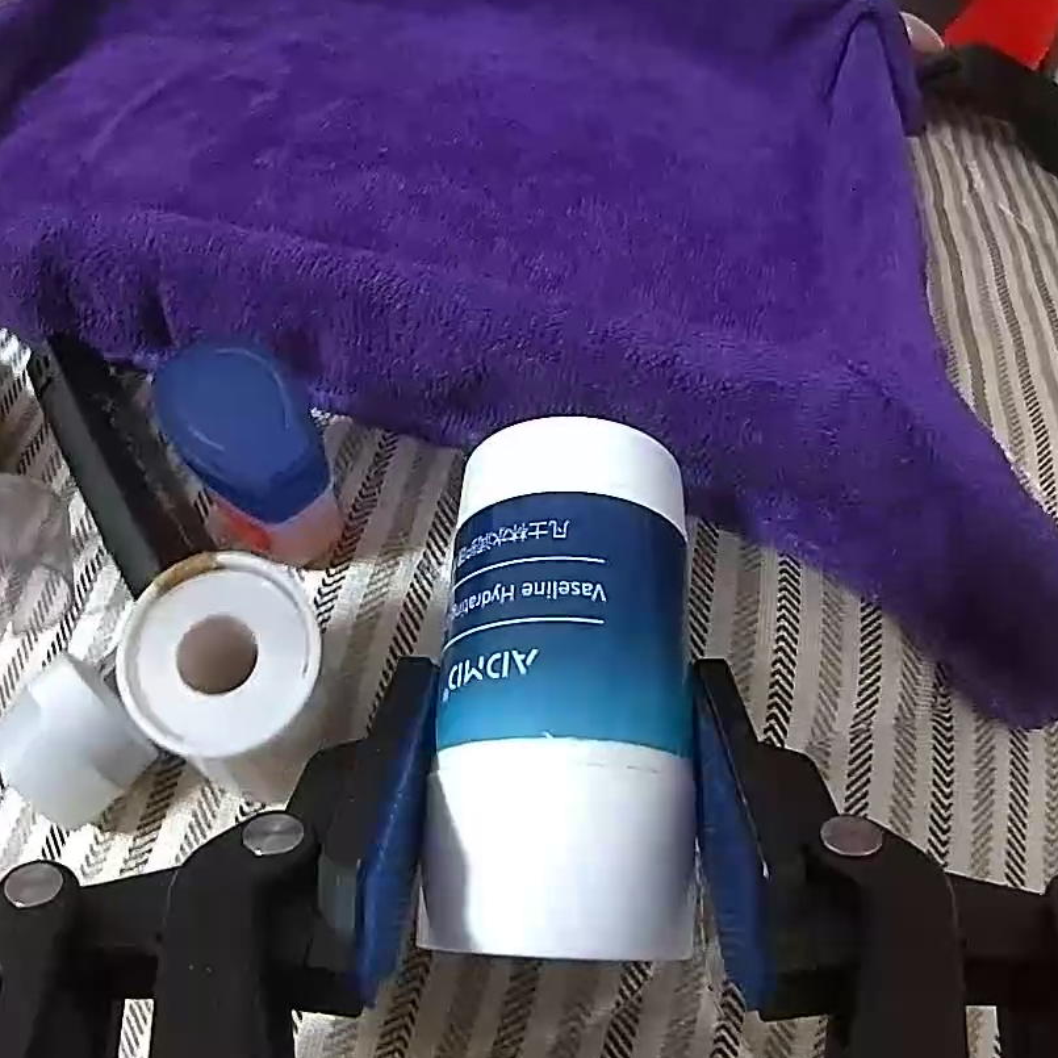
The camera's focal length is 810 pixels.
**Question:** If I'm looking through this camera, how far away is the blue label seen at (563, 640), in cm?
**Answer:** 9.4 centimetres

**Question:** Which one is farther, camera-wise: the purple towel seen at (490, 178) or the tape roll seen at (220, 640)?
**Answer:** the purple towel

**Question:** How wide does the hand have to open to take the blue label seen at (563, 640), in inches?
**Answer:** 1.2 inches

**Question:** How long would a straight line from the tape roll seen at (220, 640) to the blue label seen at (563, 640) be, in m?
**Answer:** 0.048 metres

